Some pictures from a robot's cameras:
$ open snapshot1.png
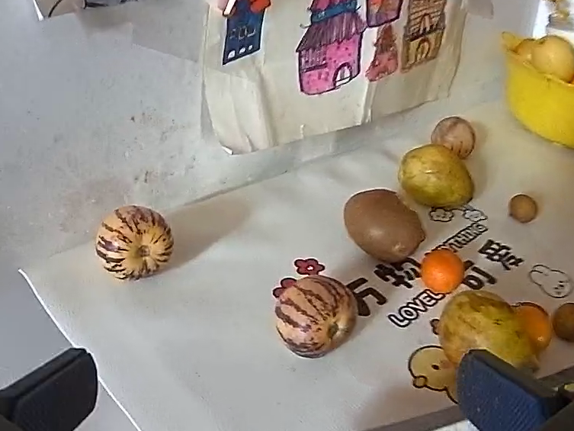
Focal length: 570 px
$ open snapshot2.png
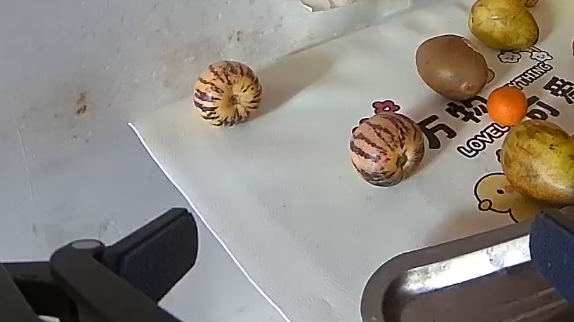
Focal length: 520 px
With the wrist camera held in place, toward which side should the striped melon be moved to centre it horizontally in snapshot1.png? right
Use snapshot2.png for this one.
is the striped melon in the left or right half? right
